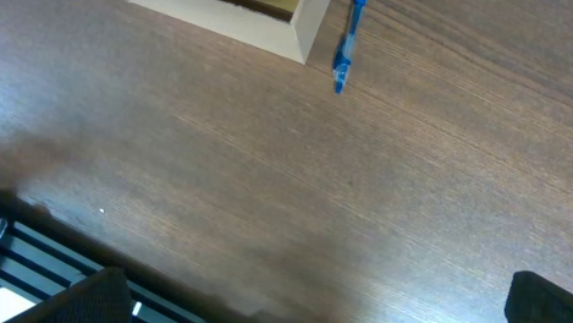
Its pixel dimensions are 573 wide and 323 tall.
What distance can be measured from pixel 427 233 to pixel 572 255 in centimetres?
13.5

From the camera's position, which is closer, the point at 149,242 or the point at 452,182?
the point at 452,182

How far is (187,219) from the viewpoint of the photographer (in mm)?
394

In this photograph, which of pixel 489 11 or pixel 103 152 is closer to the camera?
pixel 489 11

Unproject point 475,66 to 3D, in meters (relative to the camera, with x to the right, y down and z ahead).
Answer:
(0.182, -0.091, 0.361)

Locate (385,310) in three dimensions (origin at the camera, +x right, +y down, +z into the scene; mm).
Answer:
(92, 138, 368)

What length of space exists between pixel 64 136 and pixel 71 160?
26mm

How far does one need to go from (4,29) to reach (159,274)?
11.67 inches

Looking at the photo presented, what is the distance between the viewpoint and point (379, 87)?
0.373 metres

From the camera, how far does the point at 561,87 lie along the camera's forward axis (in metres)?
0.351

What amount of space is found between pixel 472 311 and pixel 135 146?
357 mm

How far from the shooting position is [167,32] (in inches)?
15.79

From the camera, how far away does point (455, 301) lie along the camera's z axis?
0.359 metres

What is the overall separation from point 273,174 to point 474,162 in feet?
0.627

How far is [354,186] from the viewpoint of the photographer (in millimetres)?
374

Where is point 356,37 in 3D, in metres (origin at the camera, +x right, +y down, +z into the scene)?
(0.068, -0.121, 0.377)

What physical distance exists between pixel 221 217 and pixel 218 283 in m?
0.062

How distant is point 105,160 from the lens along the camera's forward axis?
406mm

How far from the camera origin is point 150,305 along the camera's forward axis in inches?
14.89

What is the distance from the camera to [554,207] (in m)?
0.349
